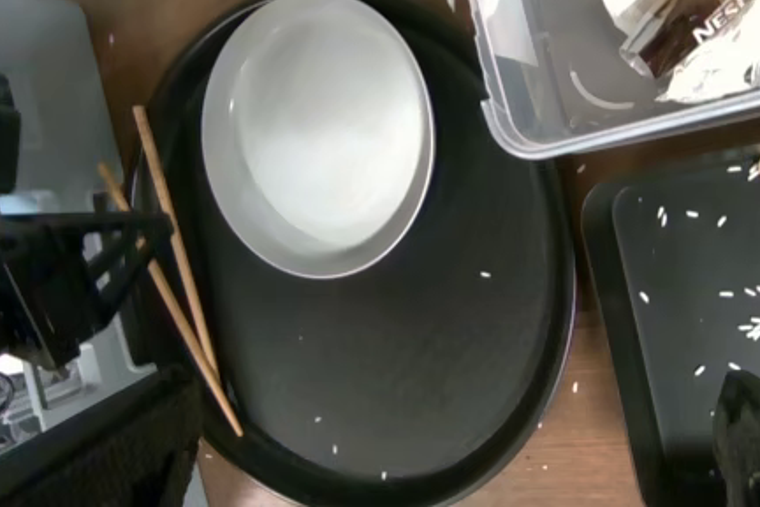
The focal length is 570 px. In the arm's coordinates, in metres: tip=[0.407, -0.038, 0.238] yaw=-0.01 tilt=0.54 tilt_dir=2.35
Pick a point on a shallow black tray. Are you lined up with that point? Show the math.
Shallow black tray: at (410, 351)
Where the gripper would land: (625, 230)
Offset right in the image: about -0.136 m
Offset up in the image: about -0.088 m
Image right, in the arm's axes = (cos(yaw), sin(yaw)) = (cos(-0.01), sin(-0.01)) = (1.000, -0.010)
Image up, in the arm's axes = (-sin(yaw), cos(yaw)) = (0.010, 1.000)
Move = offset right * image right + offset up * image up = -0.136 * (1.000, -0.010) + (-0.088) * (0.010, 1.000) = (-0.137, -0.087) m
New position = tip + move = (0.407, -0.038) + (-0.137, -0.087) = (0.270, -0.125) m
Length of the move = sqrt((-0.137)^2 + (-0.087)^2) = 0.162 m
Lined up (within 0.02 m)? 0.162 >= 0.02, so no
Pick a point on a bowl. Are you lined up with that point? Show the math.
Bowl: at (315, 111)
Where the gripper would land: (625, 230)
Offset right in the image: about -0.207 m
Offset up in the image: about 0.070 m
Image right, in the arm's axes = (cos(yaw), sin(yaw)) = (cos(-0.01), sin(-0.01)) = (1.000, -0.010)
Image up, in the arm's axes = (-sin(yaw), cos(yaw)) = (0.010, 1.000)
Move = offset right * image right + offset up * image up = -0.207 * (1.000, -0.010) + 0.070 * (0.010, 1.000) = (-0.206, 0.072) m
New position = tip + move = (0.407, -0.038) + (-0.206, 0.072) = (0.201, 0.034) m
Length of the move = sqrt((-0.206)^2 + 0.072^2) = 0.218 m
Lined up (within 0.02 m)? 0.218 >= 0.02, so no
